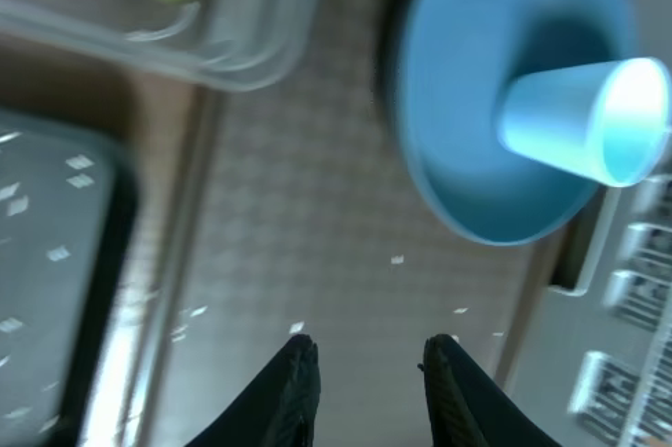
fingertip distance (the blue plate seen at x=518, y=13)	288 mm
